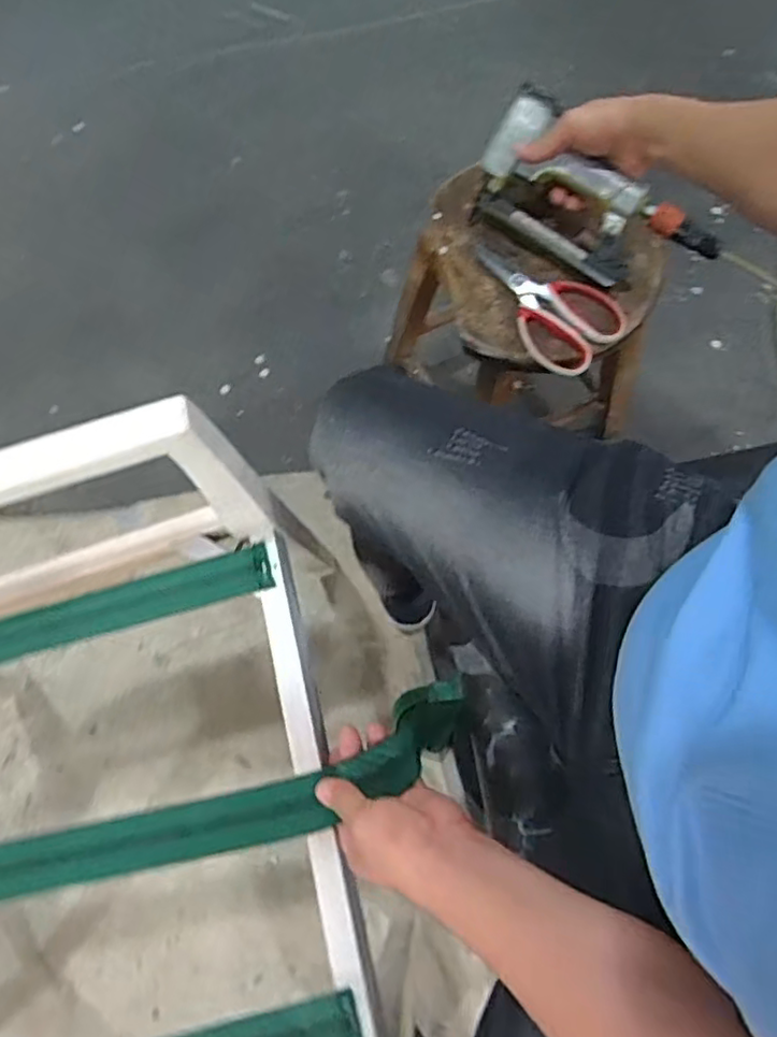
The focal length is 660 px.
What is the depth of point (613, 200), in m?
0.638
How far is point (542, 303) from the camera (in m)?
0.692
